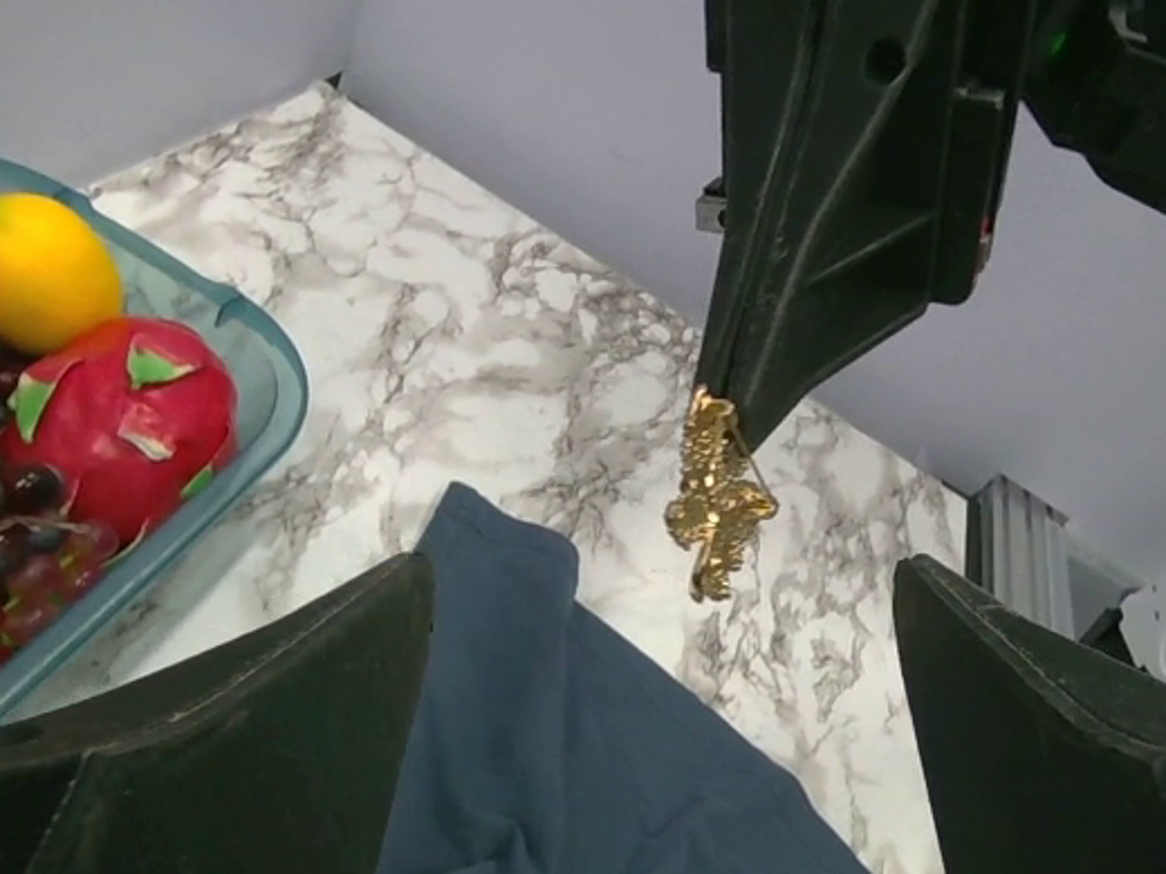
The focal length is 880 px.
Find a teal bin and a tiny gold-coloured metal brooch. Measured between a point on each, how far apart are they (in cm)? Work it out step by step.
Teal bin: at (162, 285), depth: about 45.7 cm
Tiny gold-coloured metal brooch: at (720, 507), depth: about 16.1 cm
Difference across the image: about 30.3 cm
Depth difference = 45.7 - 16.1 = 29.6 cm
Straight-line distance = sqrt(difference across the image^2 + depth difference^2) = sqrt(30.3^2 + 29.6^2) = 42.4 cm
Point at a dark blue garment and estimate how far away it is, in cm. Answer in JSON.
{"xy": [590, 834], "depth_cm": 45.6}
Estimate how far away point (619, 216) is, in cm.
83.3
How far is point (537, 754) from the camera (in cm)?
44.2
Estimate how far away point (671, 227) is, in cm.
82.7
